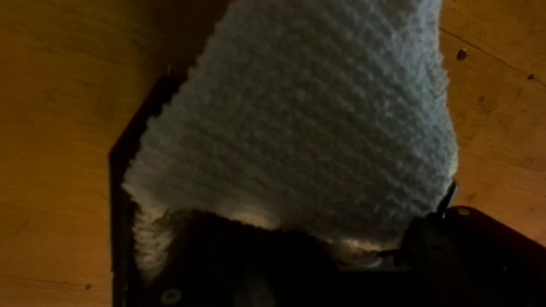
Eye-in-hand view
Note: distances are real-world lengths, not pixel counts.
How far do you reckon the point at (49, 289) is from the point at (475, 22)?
0.412 meters
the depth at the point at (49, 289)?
0.272 meters
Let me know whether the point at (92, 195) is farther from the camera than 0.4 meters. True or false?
False
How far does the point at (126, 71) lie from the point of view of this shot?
0.208 meters
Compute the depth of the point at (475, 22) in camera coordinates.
0.239 meters
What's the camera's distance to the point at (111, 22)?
0.194 meters
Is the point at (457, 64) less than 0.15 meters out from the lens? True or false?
False
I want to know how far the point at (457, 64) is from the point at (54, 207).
0.335 meters
